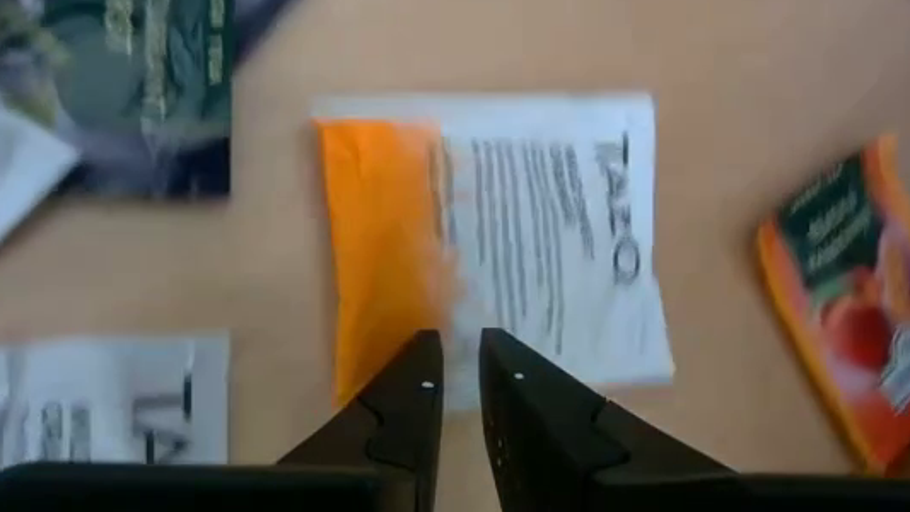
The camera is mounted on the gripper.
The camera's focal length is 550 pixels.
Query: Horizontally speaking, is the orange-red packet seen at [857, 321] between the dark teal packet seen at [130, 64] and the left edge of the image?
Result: No
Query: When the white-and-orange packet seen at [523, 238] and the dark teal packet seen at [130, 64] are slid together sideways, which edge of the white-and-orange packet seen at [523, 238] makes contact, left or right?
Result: Left
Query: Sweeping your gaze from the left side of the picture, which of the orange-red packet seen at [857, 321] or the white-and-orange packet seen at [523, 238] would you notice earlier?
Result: The white-and-orange packet
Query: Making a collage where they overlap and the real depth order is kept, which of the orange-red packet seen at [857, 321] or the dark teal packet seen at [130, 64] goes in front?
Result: The dark teal packet
